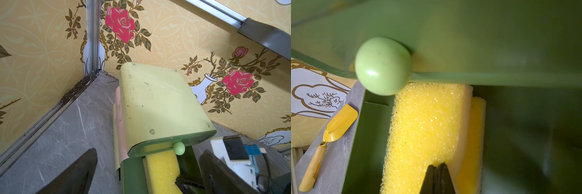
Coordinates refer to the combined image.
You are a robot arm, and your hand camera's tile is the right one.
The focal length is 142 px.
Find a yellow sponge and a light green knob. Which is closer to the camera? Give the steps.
Yellow sponge: pixel (425, 134), depth ≈ 10.8 cm
Light green knob: pixel (383, 66), depth ≈ 5.4 cm
Depths: 5.4 < 10.8
Closer to the camera: light green knob
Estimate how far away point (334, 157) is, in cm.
34.0
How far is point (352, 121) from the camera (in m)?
0.346
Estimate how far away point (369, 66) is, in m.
0.054
